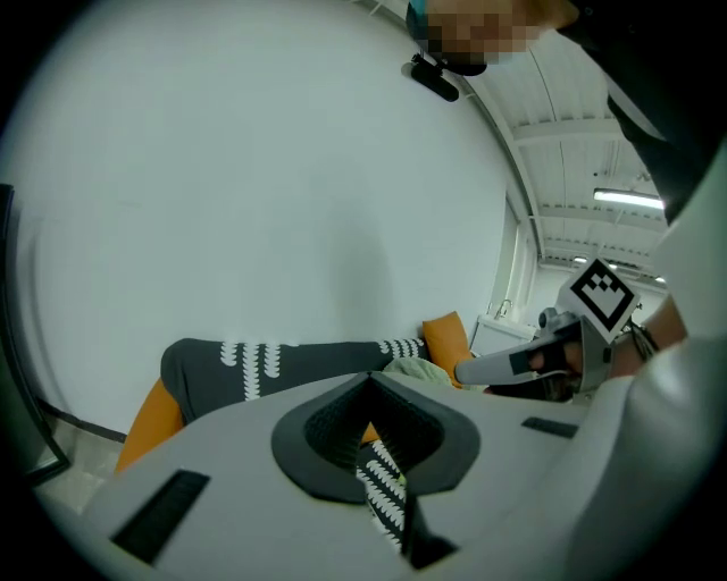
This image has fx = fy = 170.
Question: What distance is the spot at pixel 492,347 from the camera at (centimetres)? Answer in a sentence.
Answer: The spot at pixel 492,347 appears at a camera distance of 129.9 cm.

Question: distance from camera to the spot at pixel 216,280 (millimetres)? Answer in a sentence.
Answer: From the lens, the spot at pixel 216,280 is about 404 mm away.

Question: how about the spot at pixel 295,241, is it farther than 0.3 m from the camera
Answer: yep

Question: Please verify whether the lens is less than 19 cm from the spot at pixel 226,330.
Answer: nope

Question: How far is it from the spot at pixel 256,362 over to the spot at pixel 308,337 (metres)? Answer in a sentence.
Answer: The spot at pixel 256,362 and the spot at pixel 308,337 are 0.200 m apart.

